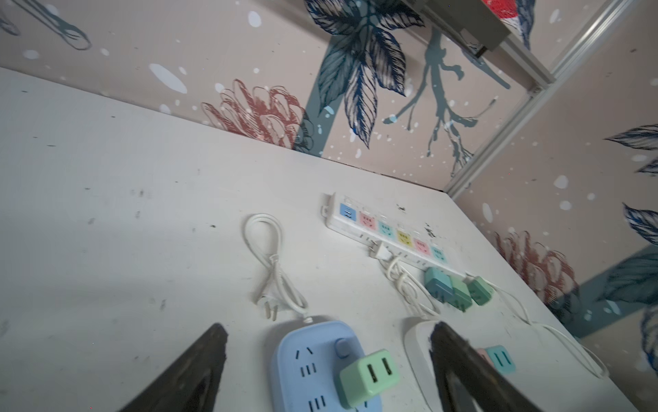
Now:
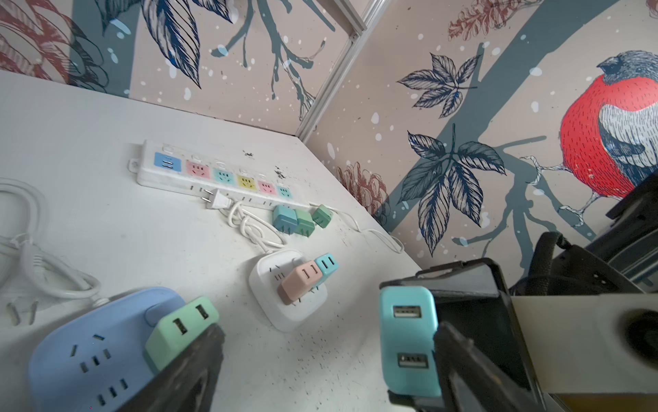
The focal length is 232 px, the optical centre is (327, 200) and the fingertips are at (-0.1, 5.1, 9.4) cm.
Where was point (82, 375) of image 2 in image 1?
[301, 378]
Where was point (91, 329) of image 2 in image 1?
[306, 341]
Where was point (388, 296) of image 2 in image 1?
out of view
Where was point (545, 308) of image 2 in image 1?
out of view
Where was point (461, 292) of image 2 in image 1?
out of view
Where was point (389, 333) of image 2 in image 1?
out of view
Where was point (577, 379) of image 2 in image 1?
out of view
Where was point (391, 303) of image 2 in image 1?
out of view
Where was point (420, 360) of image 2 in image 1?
out of view
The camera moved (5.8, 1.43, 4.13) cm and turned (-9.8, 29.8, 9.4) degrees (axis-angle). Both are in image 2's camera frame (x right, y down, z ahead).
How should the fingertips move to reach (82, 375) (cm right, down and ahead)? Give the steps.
In image 1: (301, 378)
Lens distortion: small
Corrected for the turn = (301, 378) rotated by (9.8, -29.8, -9.4) degrees = (202, 357)
Disparity in x = 202 − 82 = 120 px
Pixels from centre = 202 − 327 = -125 px
Depth = (focal length × move right − pixels from centre × move ahead) ÷ disparity = (232 × 5.8 − (-125) × 4.13) ÷ 120 = (1345.6 − (-516.25)) ÷ 120 = 1861.85 ÷ 120 = 15.5 cm
Right of the camera ≈ -16.5 cm
Down from the camera ≈ 10.9 cm
From the fingertips = (right, down, depth) − fingertips = (-16.5, 10.9, 15.5) − (-0.1, 5.1, 9.4) = (-16.4, 5.8, 6.1) cm
Between the fingers? no
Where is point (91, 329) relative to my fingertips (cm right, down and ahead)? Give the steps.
In image 1: (306, 341)
Lens distortion: small
Corrected for the turn = (306, 341) rotated by (9.8, -29.8, -9.4) degrees = (199, 321)
Disparity in x = 199 − 91 = 108 px
Pixels from centre = 199 − 327 = -128 px
Depth = (focal length × move right − pixels from centre × move ahead) ÷ disparity = (232 × 5.8 − (-128) × 4.13) ÷ 108 = (1345.6 − (-528.64)) ÷ 108 = 1874.24 ÷ 108 = 17.4 cm
Right of the camera ≈ -17.8 cm
Down from the camera ≈ 9.0 cm
From the fingertips = (right, down, depth) − fingertips = (-17.8, 9.0, 17.4) − (-0.1, 5.1, 9.4) = (-17.7, 3.9, 8.0) cm
Between the fingers? no
